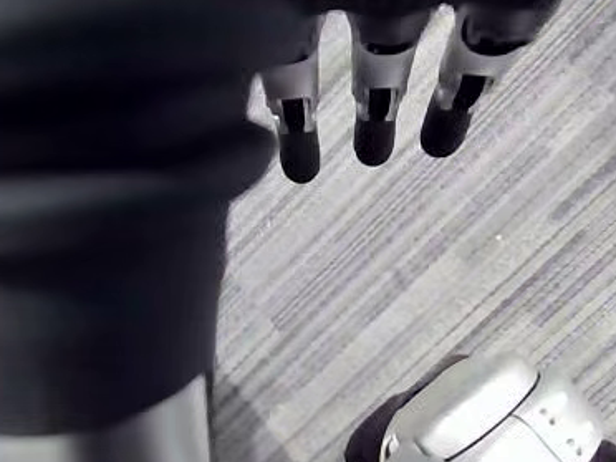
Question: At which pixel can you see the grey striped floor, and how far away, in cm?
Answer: (535, 235), 55 centimeters

